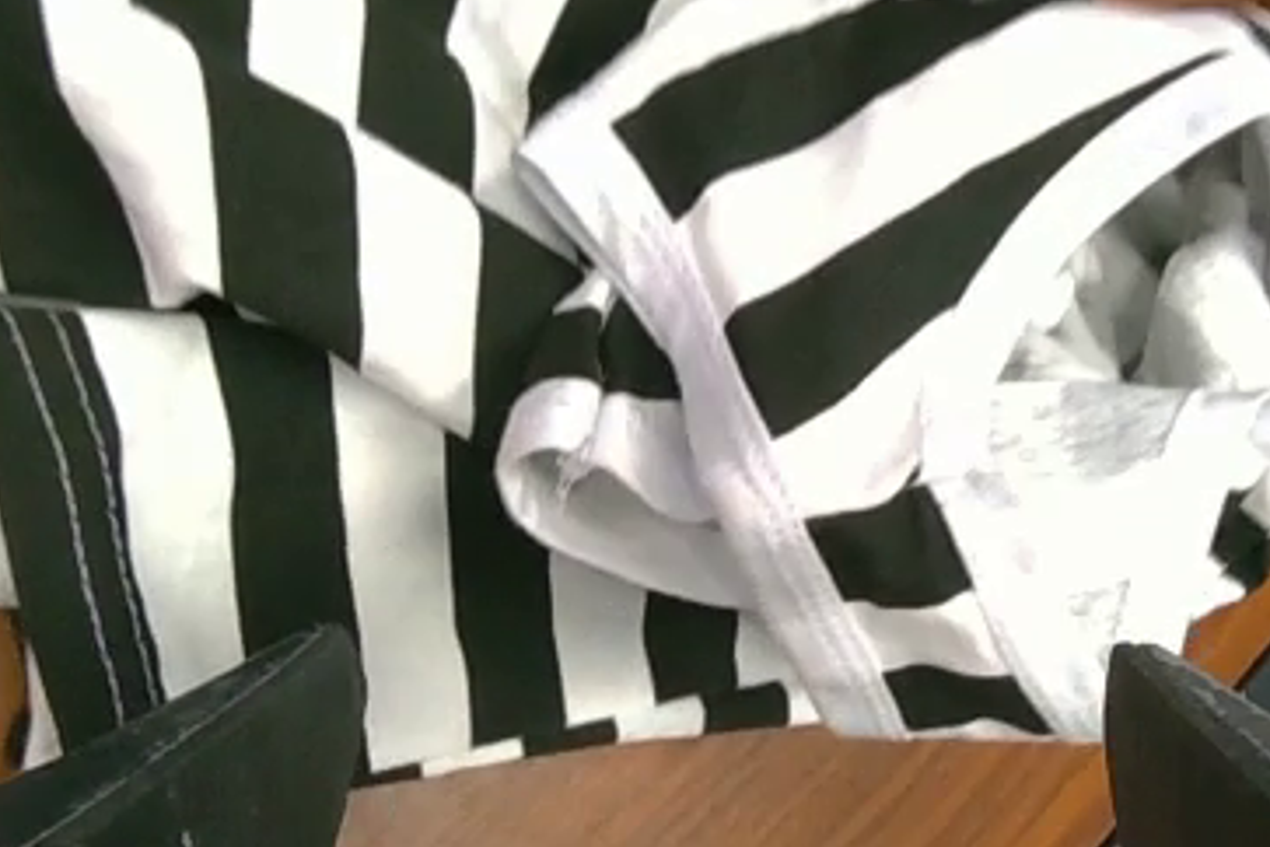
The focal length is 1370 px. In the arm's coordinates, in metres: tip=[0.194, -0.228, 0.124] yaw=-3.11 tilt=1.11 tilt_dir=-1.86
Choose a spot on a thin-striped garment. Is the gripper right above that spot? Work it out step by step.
Thin-striped garment: pixel (246, 197)
Spot straight below the gripper: (412, 674)
Offset right in the image ≈ -0.040 m
Offset up in the image ≈ 0.066 m
Image right, in the arm's axes = (cos(yaw), sin(yaw)) = (cos(-3.11), sin(-3.11)) = (-1.000, -0.032)
Image up, in the arm's axes = (-sin(yaw), cos(yaw)) = (0.032, -1.000)
Move = offset right × image right + offset up × image up = -0.040 × (-1.000, -0.032) + 0.066 × (0.032, -1.000) = (0.042, -0.065) m
New position = tip + move = (0.194, -0.228) + (0.042, -0.065) = (0.236, -0.293) m
Distance to move = √(0.042² + (-0.065)²) = 0.077 m
Lined up (within 0.02 m)? 0.077 ≥ 0.02, so no
